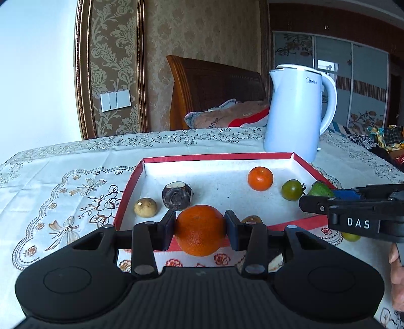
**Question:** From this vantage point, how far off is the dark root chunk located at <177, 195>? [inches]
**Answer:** 9.8 in

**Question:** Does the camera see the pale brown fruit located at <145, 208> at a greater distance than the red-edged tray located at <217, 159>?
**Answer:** nope

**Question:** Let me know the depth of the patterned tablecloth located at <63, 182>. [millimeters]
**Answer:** 324 mm

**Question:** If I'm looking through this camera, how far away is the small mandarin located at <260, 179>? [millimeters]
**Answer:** 293 mm

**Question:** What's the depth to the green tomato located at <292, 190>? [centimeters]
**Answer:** 26.6 cm

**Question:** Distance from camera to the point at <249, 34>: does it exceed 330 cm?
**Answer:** nope

